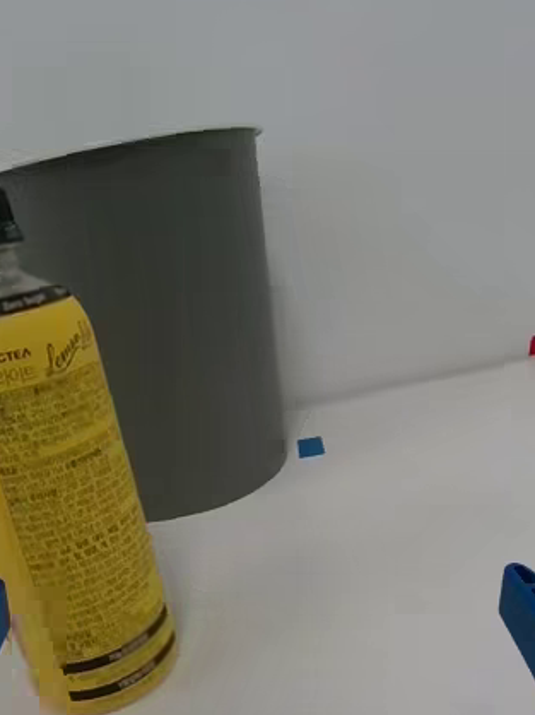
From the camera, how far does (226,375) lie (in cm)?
42.0

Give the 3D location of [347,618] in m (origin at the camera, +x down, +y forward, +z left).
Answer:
(0.118, 0.296, -0.036)

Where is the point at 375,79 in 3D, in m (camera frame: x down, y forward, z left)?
(-0.220, 0.545, -0.085)

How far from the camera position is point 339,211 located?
0.571m

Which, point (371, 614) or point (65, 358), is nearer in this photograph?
point (65, 358)

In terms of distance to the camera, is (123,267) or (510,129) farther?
(510,129)

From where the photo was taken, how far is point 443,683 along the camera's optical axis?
24.8cm

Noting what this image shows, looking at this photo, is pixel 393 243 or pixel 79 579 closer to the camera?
pixel 79 579

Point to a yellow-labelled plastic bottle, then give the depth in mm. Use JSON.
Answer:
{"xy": [52, 507], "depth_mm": 238}

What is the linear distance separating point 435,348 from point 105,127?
1.105 feet

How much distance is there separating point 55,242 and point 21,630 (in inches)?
8.17

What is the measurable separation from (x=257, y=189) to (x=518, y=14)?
0.276 meters

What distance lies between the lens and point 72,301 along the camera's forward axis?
25.2cm

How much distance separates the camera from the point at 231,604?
0.323 metres

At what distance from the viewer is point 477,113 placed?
0.558 metres

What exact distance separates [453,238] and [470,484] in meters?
0.259

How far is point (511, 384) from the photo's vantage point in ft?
1.830

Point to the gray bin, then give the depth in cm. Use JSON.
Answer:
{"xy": [156, 319], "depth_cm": 39.0}

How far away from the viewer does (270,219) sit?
0.568 m
